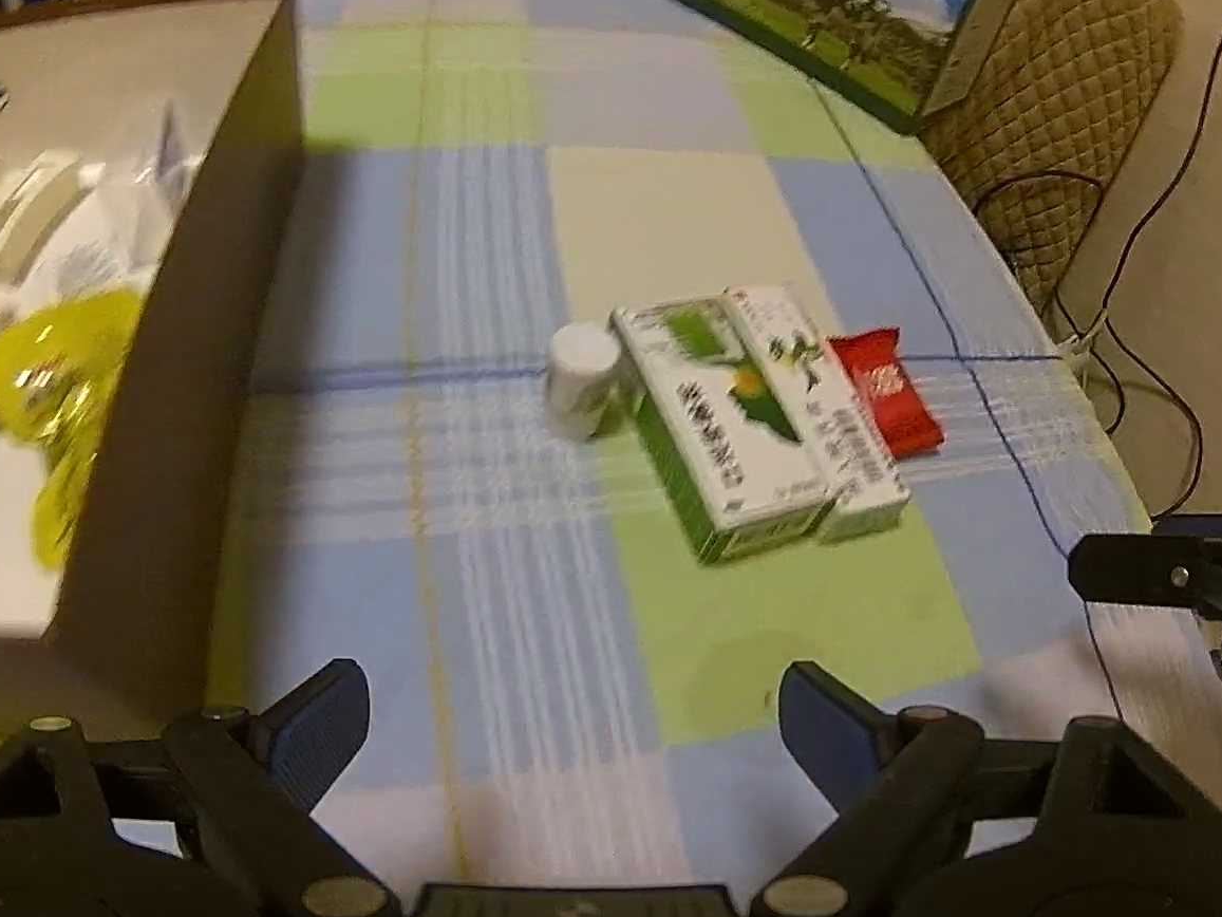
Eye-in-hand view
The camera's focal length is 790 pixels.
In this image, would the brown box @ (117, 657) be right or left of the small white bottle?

left

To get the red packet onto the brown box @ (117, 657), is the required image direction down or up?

down

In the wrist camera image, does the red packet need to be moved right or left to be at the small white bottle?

left

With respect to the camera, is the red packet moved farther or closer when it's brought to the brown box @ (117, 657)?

closer

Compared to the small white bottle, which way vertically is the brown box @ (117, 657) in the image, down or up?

down

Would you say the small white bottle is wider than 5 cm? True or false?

False

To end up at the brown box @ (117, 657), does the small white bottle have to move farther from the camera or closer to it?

closer

